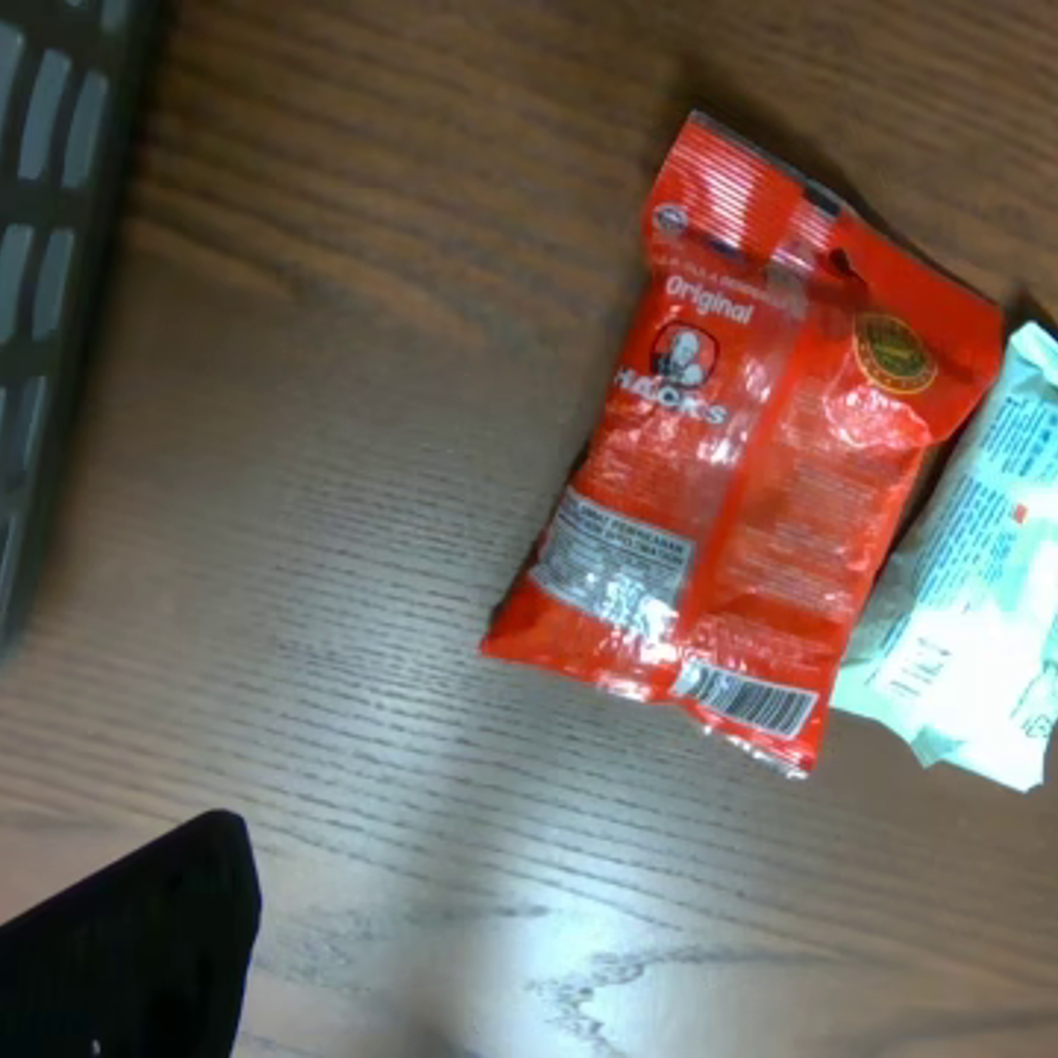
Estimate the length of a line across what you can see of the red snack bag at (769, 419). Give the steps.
True span ~ 15.1 cm
Edge pixels: (661, 699), (851, 209)
Apparent span = sqrt((851 - 661)**2 + (699 - 209)**2) = 526 px
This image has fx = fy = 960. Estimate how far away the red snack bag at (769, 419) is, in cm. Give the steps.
Depth = focal length * true span / apparent span = 960 * 15.1 / 526 = 27.6 cm
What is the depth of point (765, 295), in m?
0.26
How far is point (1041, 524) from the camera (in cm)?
28.3
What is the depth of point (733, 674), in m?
0.28
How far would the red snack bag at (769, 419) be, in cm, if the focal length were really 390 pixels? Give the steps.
Depth = focal length * true span / apparent span = 390 * 15.1 / 526 = 11.2 cm
